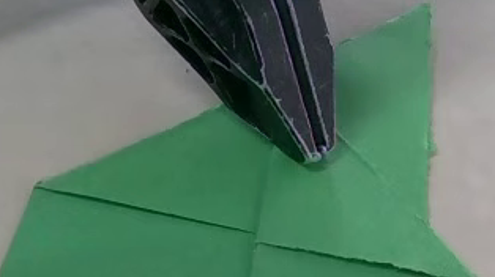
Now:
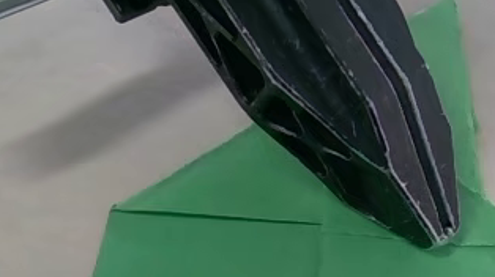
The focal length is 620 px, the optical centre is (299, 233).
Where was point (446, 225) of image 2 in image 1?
moved
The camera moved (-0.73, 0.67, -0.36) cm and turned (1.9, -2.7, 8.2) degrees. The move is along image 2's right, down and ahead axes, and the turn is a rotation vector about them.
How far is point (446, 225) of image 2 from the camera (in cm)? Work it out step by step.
Same point in image 1: it moved, so can't triangulate
Estimated depth ≈ 11.3 cm
